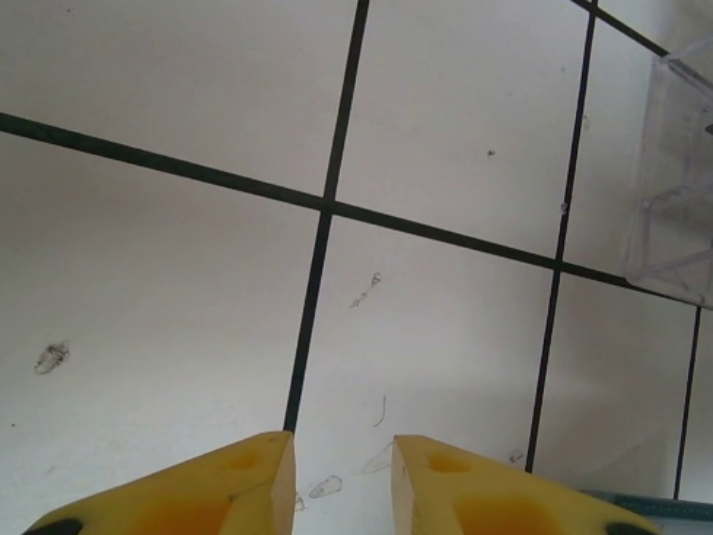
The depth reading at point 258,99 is 150 mm.
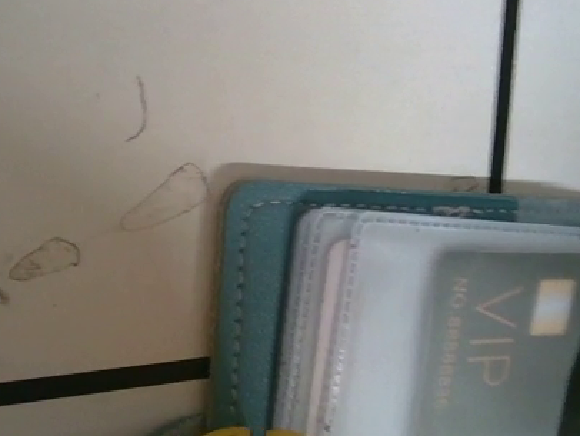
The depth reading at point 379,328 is 103 mm.
